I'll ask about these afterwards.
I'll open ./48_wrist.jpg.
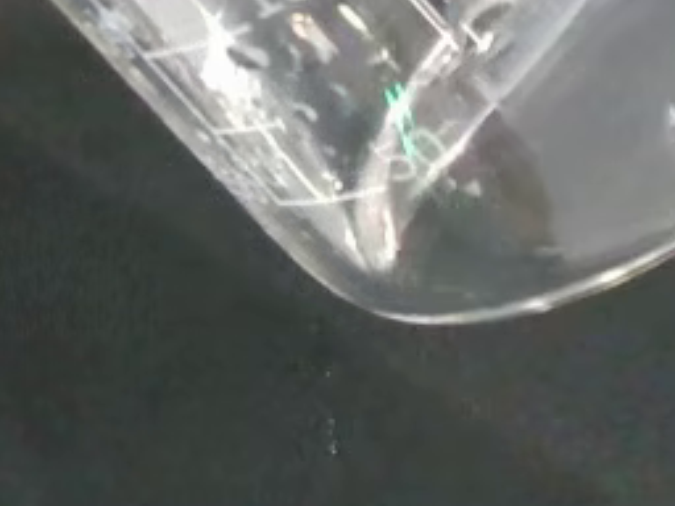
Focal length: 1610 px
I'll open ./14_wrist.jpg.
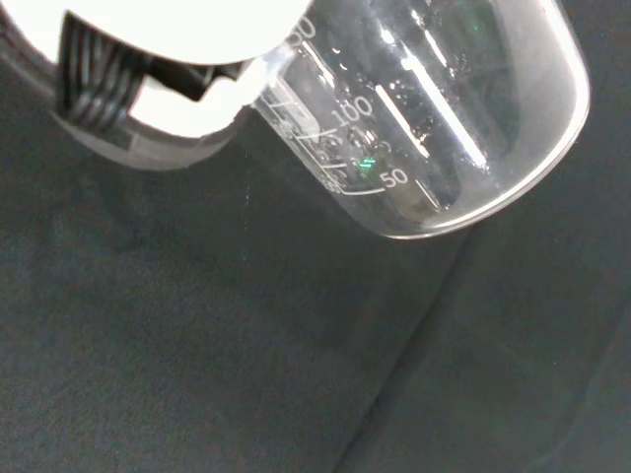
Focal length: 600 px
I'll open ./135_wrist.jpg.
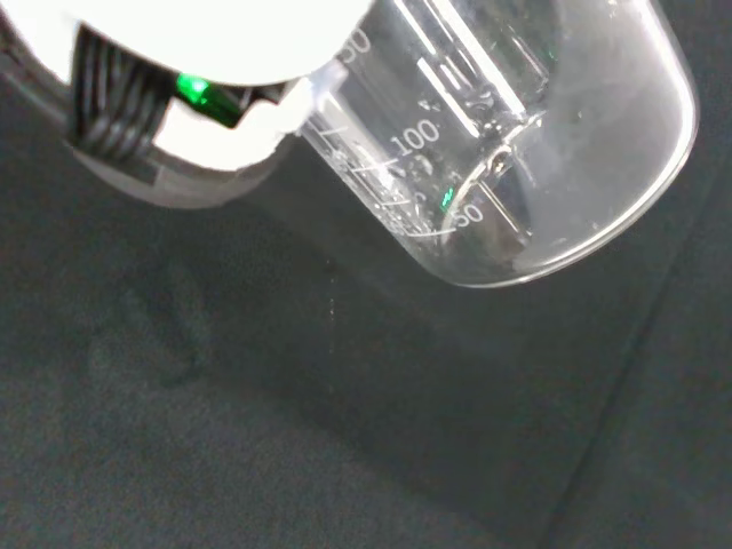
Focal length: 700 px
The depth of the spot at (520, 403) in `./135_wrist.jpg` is 0.327 m.
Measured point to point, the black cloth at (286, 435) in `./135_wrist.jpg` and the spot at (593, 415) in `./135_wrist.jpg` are 0.161 m apart.
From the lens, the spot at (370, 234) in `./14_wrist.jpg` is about 0.345 m away.
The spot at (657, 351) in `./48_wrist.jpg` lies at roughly 0.293 m from the camera.
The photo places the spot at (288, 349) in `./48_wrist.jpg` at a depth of 0.269 m.
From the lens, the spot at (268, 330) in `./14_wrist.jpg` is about 0.322 m away.
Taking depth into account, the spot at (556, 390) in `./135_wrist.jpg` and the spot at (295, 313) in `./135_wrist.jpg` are 0.140 m apart.
